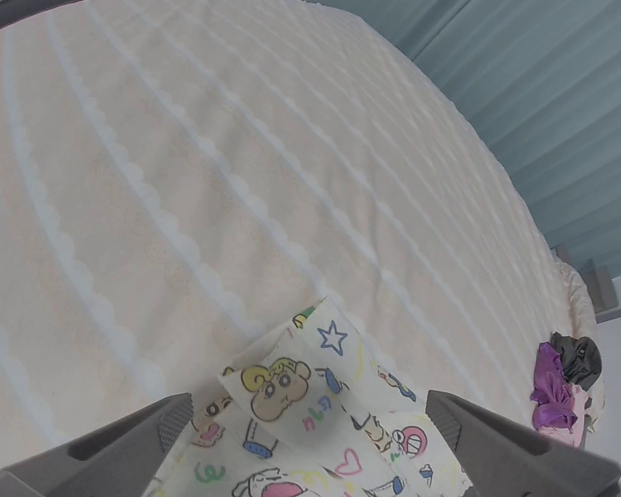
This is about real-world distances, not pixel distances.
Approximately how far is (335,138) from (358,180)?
74mm

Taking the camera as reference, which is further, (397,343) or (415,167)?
(415,167)

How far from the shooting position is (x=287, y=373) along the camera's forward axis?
0.503ft

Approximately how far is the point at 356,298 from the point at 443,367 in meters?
0.151

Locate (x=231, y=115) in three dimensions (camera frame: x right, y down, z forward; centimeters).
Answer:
(-9.1, -15.6, 26.8)

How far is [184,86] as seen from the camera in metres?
0.255

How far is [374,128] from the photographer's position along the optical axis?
0.413m

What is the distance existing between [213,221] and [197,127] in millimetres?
115

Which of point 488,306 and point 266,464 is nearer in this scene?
point 266,464

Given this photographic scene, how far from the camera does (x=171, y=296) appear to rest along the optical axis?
164 millimetres

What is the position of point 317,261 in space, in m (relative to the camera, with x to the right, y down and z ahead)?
(0.007, 0.013, 0.239)

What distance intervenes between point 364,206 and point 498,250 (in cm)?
41.0

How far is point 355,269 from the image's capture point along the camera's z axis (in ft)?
0.843

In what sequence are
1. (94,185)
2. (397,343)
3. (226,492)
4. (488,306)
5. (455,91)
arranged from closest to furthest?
(226,492) < (94,185) < (397,343) < (488,306) < (455,91)

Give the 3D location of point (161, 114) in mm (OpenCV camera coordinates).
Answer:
(-153, -143, 223)

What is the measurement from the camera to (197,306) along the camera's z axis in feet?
0.557

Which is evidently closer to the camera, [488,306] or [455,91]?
[488,306]

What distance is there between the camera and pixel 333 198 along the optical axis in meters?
0.286

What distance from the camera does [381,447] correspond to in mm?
158

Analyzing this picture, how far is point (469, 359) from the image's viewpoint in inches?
11.56

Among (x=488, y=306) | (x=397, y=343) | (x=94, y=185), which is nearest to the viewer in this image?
(x=94, y=185)

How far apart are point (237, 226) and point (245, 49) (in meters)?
0.344

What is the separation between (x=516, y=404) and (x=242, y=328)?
0.509 m
